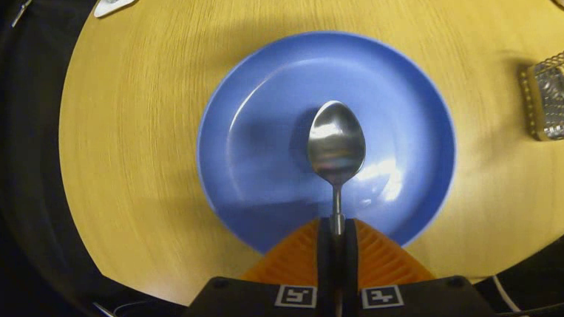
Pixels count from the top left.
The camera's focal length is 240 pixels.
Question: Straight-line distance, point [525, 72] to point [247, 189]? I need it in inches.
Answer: Roughly 12.8 in.

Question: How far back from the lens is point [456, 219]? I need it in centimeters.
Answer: Roughly 17.4 cm.

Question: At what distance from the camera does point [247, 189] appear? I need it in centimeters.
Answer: Roughly 20.0 cm.

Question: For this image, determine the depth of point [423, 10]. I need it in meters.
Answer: Roughly 0.174 m.

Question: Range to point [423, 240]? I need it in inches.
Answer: Roughly 7.1 in.

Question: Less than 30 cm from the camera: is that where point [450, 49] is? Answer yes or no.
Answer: Yes.

